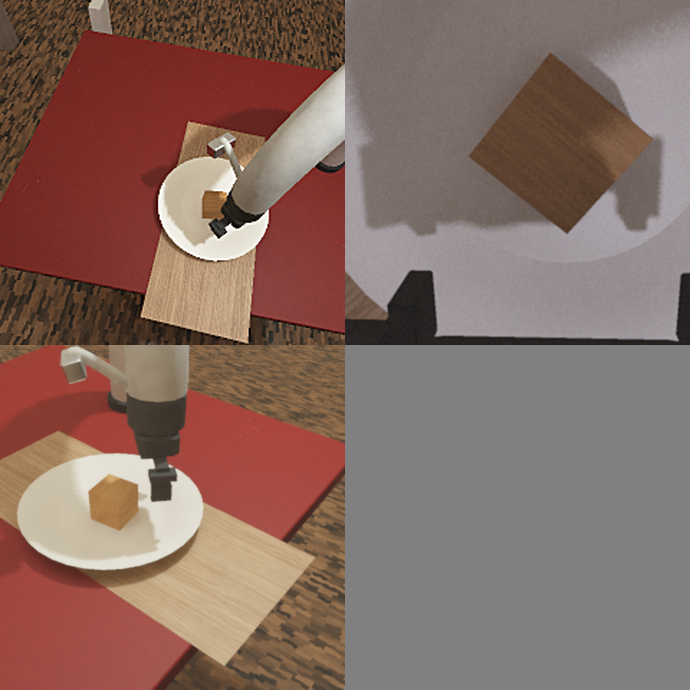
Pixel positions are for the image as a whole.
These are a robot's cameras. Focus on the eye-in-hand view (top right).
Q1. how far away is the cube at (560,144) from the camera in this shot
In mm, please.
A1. 164 mm

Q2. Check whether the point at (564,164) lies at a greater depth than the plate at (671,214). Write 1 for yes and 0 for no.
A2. 0

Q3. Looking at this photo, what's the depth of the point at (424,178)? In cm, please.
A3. 22.4 cm

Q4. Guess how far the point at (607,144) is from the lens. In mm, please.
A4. 162 mm

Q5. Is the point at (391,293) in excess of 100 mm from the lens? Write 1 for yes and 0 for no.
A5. 1

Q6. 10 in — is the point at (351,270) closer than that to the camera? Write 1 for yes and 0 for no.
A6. 1

